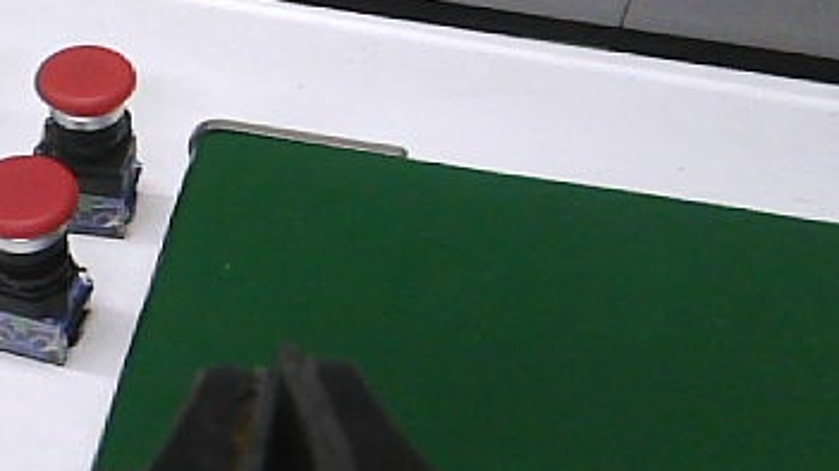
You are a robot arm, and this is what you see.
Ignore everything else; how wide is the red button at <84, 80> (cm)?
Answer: 3.7 cm
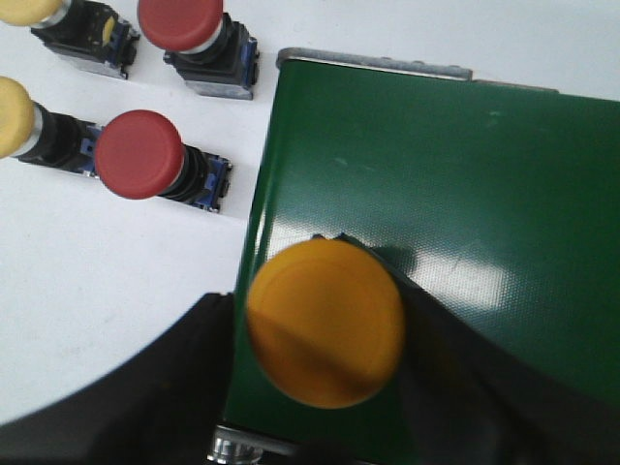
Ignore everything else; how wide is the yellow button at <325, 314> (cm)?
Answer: 3.6 cm
